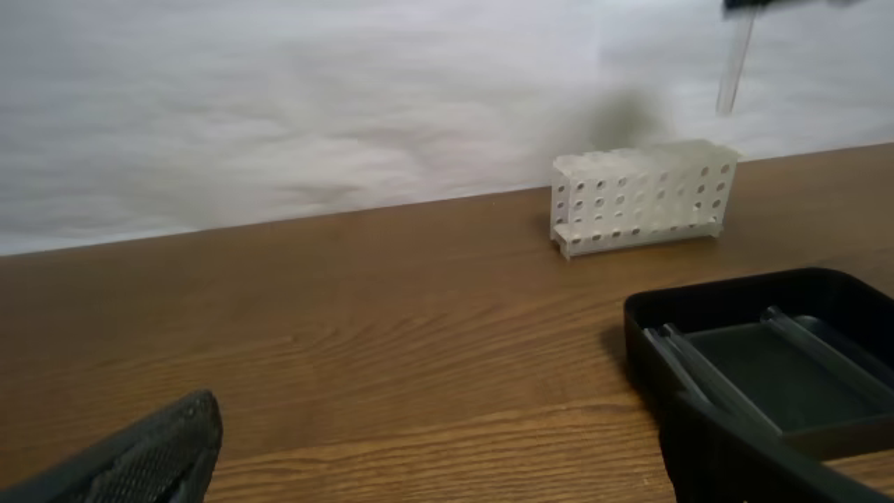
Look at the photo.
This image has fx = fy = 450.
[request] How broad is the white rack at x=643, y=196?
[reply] 0.101 m
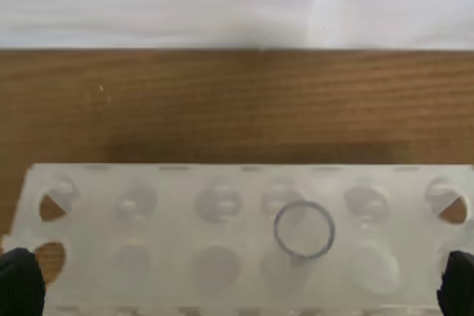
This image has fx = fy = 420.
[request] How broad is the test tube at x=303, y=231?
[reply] 0.019 m
